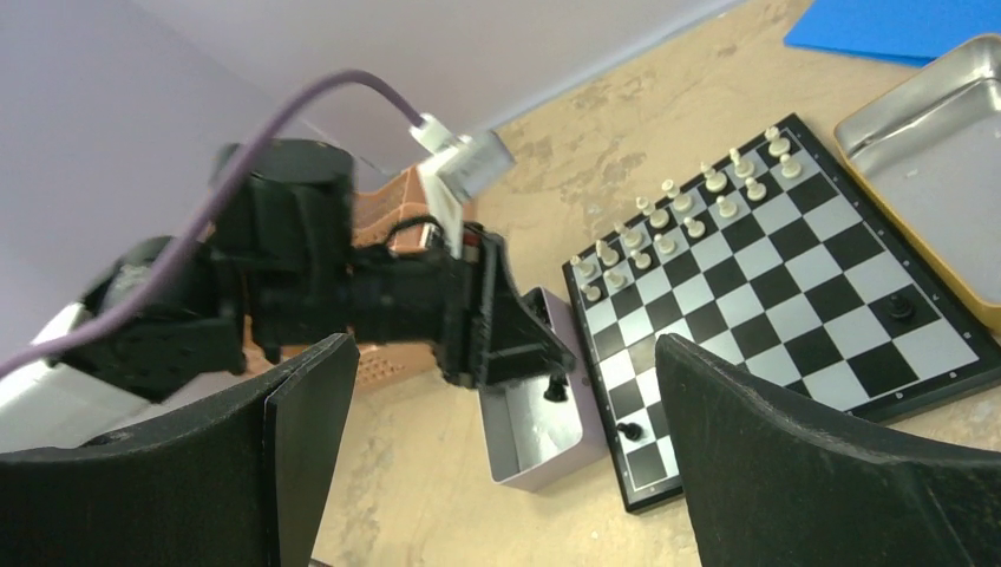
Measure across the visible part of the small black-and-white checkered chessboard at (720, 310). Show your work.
Real span ≈ 27.4 cm
Edges: (590, 358), (904, 244)
Span in the image = √((904 - 590)² + (358 - 244)²) = 334 px
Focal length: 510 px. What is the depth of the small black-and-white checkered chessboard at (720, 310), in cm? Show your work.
Depth = focal length × real span / span in the image = 510 × 27.4 / 334 = 41.8 cm
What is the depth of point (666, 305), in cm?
48.6
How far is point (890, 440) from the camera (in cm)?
7.2
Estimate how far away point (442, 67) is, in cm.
82.1
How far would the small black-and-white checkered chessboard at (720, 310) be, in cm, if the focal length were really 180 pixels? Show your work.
Depth = focal length × real span / span in the image = 180 × 27.4 / 334 = 14.8 cm
